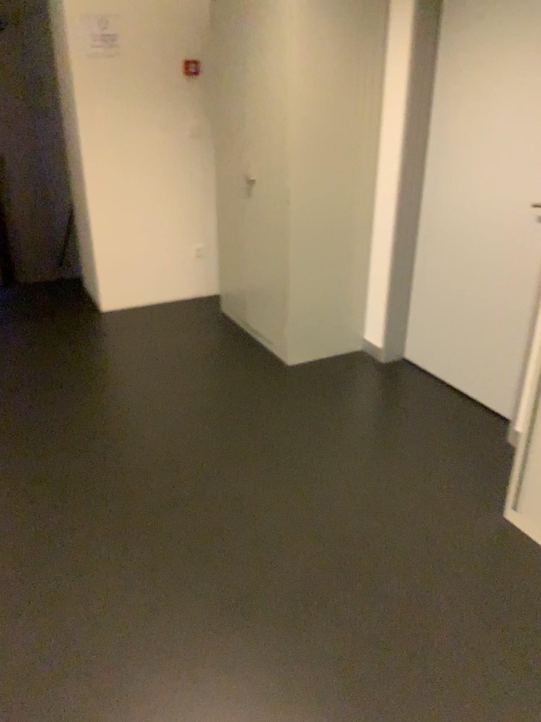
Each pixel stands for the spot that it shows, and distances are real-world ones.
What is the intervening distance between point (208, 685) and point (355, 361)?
214 centimetres

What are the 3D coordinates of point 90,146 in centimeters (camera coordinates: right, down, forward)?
(-110, -126, 372)

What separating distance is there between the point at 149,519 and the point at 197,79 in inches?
113

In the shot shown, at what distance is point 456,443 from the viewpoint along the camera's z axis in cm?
268

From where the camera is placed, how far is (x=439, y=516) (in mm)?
2227

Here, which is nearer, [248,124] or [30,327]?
[248,124]

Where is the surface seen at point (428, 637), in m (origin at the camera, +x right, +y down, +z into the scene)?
(0.45, 0.81, 1.74)

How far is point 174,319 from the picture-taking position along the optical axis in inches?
159

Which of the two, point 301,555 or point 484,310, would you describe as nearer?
point 301,555

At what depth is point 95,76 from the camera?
11.8ft

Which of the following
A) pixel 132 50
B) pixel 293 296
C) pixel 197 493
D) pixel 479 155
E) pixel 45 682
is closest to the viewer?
pixel 45 682

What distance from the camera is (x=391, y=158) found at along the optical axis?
3.12m

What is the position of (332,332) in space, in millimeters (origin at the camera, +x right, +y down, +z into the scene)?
(358, -115, 3447)

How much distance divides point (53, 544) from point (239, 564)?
0.64m

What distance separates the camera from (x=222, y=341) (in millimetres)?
3711

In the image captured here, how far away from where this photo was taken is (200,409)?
2.93 metres

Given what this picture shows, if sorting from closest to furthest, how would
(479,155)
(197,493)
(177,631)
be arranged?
(177,631) < (197,493) < (479,155)

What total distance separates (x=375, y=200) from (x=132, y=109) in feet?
5.42

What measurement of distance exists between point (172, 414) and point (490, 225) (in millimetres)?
1703

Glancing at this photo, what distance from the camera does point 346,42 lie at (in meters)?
2.82

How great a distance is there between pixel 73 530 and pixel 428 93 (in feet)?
8.16

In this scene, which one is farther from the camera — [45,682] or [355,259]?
[355,259]

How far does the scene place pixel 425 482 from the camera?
2416 mm
